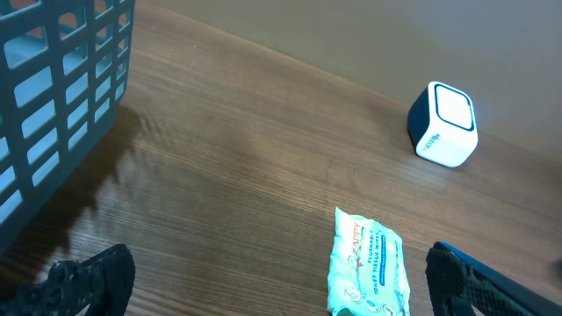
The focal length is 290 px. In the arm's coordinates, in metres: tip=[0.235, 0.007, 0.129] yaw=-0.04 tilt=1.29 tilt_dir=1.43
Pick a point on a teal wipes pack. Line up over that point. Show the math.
Teal wipes pack: at (367, 280)
Going straight down, the gripper lands: below the picture
Gap right in the picture ≈ 0.118 m
Gap up in the picture ≈ 0.059 m
Picture right, in the arm's axes = (cos(yaw), sin(yaw)) = (cos(-0.04), sin(-0.04)) = (0.999, -0.040)
Picture up, in the arm's axes = (-sin(yaw), cos(yaw)) = (0.040, 0.999)
Move = gap right × picture right + gap up × picture up = 0.118 × (0.999, -0.040) + 0.059 × (0.040, 0.999) = (0.120, 0.054) m
Goal = tip + move = (0.235, 0.007) + (0.120, 0.054) = (0.355, 0.061) m
Length of the move = √(0.120² + 0.054²) = 0.132 m
Lined up before the move (within 0.02 m)? 0.132 ≥ 0.02, so no
